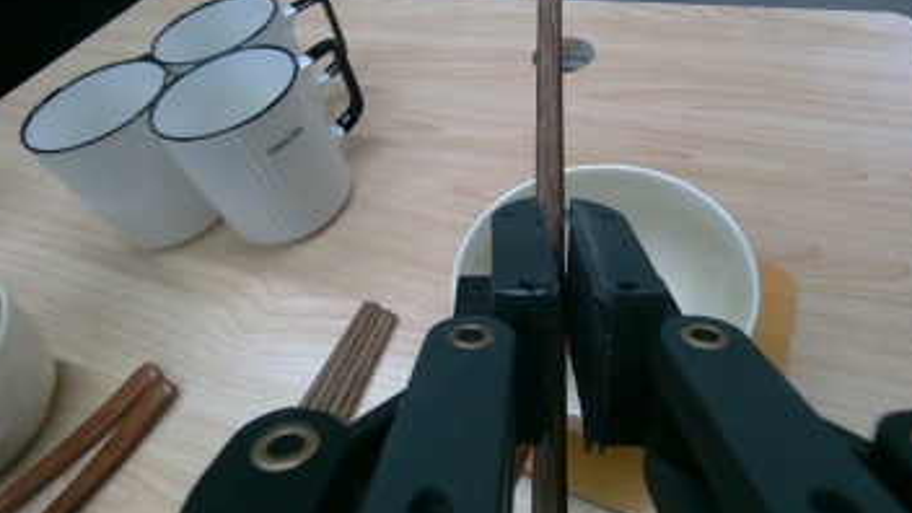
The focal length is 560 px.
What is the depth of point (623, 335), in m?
0.075
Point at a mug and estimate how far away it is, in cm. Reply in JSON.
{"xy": [110, 91], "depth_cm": 36.7}
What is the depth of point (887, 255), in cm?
28.4
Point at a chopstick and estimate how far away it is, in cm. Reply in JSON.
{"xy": [338, 384], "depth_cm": 28.5}
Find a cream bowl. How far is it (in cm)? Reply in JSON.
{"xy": [3, 397], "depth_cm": 26.5}
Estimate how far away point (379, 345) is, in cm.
29.6
